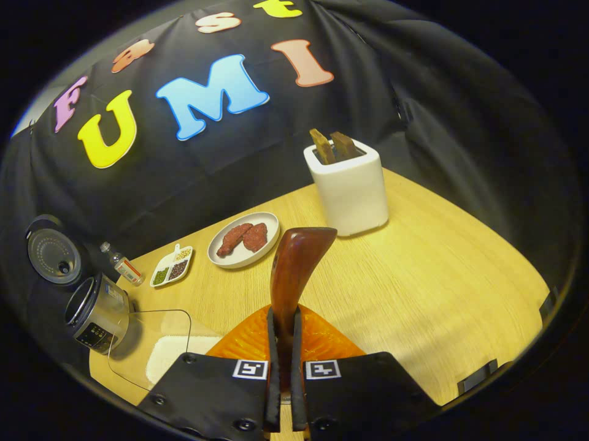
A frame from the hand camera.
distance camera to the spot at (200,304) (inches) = 13.7
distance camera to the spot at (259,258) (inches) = 16.4
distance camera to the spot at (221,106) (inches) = 21.4
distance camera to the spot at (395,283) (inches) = 10.1
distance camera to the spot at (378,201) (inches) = 12.8
